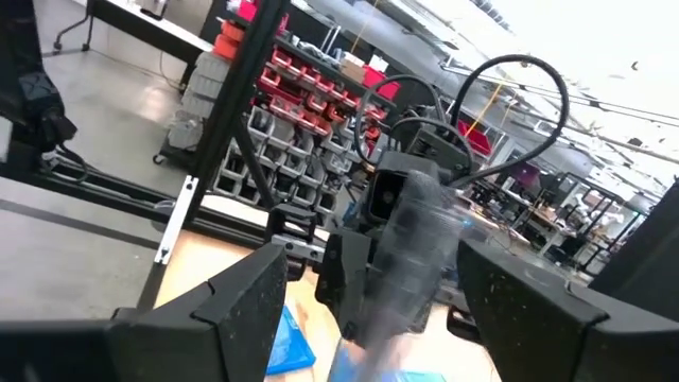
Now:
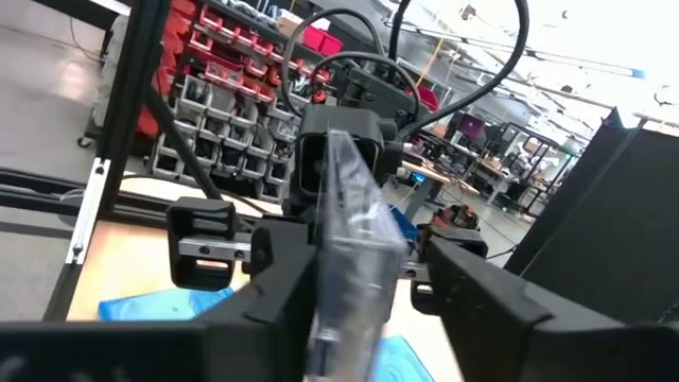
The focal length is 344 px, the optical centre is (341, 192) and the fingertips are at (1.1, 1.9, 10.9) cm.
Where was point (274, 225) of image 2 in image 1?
[346, 234]
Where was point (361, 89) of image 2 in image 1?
[426, 145]
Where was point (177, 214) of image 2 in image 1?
[277, 215]
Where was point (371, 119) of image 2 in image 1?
[433, 167]
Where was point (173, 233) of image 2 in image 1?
[270, 229]
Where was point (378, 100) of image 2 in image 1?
[440, 155]
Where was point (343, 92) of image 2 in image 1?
[410, 141]
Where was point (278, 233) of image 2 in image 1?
[348, 241]
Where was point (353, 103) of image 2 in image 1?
[420, 155]
